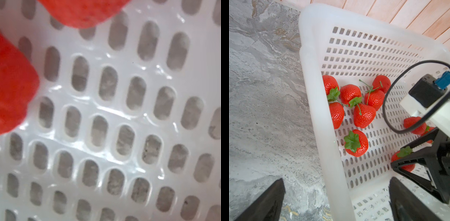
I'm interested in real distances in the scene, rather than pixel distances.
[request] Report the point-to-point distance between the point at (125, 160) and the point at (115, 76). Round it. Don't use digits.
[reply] One inch.
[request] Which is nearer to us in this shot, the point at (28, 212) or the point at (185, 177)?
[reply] The point at (185, 177).
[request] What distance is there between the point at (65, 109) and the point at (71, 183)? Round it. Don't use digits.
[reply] One inch.
